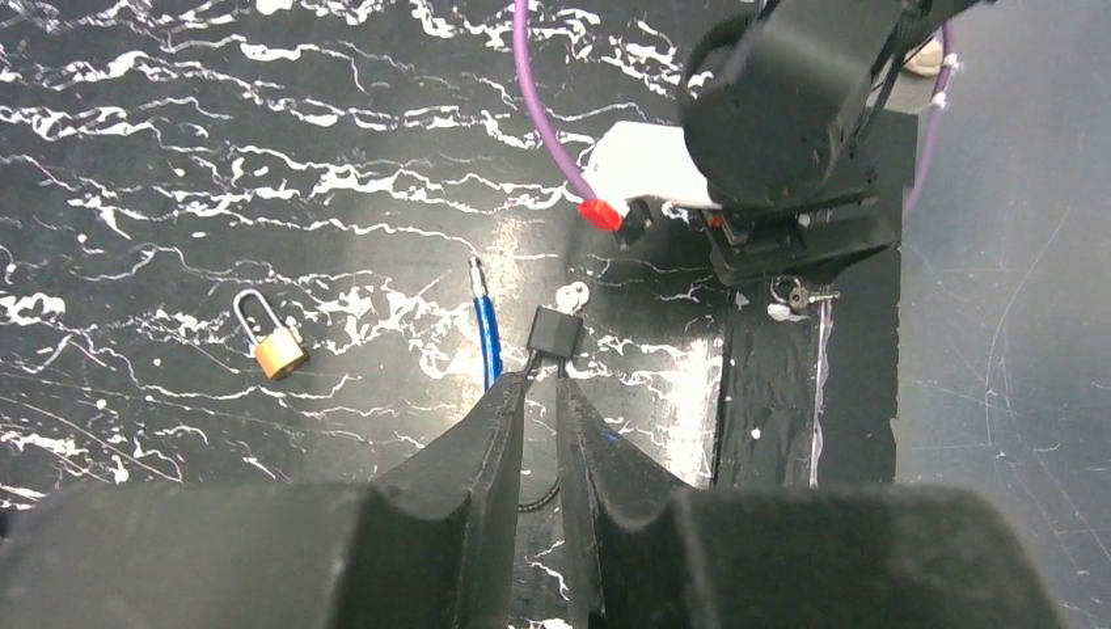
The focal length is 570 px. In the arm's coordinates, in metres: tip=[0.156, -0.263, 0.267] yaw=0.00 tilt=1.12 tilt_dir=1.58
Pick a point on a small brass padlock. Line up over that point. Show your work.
Small brass padlock: pixel (279, 354)
Going straight down, the gripper lands at: (544, 432)
Offset right in the picture ≈ -0.191 m
Offset up in the picture ≈ 0.054 m
Picture right, in the arm's axes = (cos(yaw), sin(yaw)) = (cos(0.00), sin(0.00)) = (1.000, 0.000)
Picture up, in the arm's axes = (-sin(yaw), cos(yaw)) = (0.000, 1.000)
Move = offset right · picture right + offset up · picture up = -0.191 · (1.000, 0.000) + 0.054 · (0.000, 1.000) = (-0.191, 0.054) m
Target = tip + move = (0.156, -0.263) + (-0.191, 0.054) = (-0.035, -0.209) m
Length of the move = √((-0.191)² + 0.054²) = 0.198 m
Lined up before the move (within 0.02 m)? 0.198 ≥ 0.02, so no
